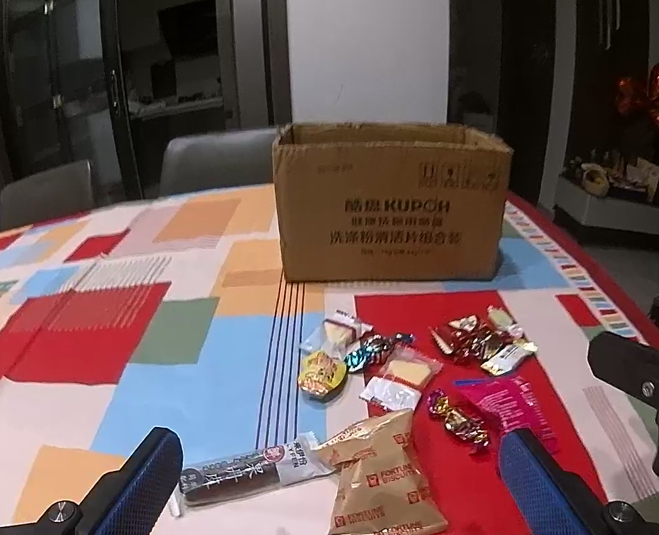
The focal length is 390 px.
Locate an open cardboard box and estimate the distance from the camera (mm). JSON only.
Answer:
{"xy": [390, 201], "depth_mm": 368}

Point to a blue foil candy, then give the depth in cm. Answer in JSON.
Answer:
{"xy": [377, 346], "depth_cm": 30.6}

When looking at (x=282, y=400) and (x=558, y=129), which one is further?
(x=558, y=129)

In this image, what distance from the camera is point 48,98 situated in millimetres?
1354

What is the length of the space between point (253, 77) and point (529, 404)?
62.38 inches

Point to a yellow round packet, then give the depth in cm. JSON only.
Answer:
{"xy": [322, 375], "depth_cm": 27.7}

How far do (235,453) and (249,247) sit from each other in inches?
12.60

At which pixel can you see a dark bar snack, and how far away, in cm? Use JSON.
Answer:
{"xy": [239, 472], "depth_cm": 20.6}

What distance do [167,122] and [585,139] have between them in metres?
3.364

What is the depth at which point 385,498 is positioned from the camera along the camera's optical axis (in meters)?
0.177

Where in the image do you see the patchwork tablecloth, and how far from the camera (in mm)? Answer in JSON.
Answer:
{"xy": [63, 333], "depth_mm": 363}

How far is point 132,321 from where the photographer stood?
0.375 metres

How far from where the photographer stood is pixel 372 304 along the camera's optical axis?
38.4 centimetres

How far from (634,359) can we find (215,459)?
0.752 feet

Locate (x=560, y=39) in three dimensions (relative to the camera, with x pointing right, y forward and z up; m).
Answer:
(1.532, 1.969, 1.637)

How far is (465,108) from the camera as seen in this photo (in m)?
3.313

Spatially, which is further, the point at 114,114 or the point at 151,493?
the point at 114,114

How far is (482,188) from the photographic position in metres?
0.354

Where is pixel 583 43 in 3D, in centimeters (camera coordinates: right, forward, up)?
(157.1, 176.1, 151.1)

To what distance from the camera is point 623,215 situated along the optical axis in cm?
192.5

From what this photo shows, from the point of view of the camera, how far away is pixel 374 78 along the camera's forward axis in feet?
4.376

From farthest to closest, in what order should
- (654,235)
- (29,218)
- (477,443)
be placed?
1. (654,235)
2. (29,218)
3. (477,443)
